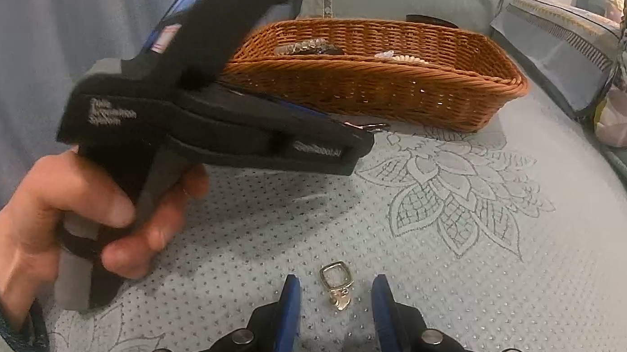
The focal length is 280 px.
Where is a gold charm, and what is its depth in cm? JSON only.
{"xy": [339, 292], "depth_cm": 12.7}
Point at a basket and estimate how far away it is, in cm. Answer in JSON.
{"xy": [468, 78], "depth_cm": 15.7}
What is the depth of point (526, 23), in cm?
50.1
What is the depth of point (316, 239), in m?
0.148
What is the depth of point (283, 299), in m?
0.102
